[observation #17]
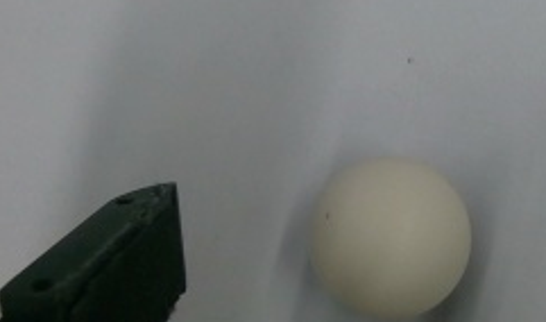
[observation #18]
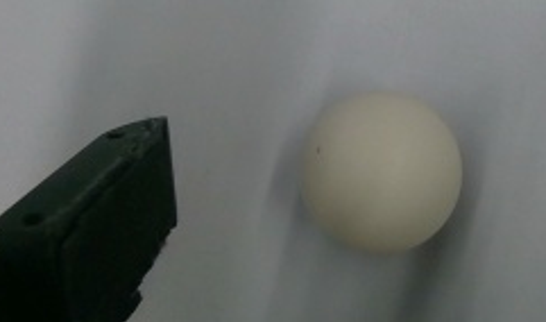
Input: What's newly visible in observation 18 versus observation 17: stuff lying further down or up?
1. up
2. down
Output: 2
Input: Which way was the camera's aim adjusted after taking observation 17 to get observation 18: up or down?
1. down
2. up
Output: 1
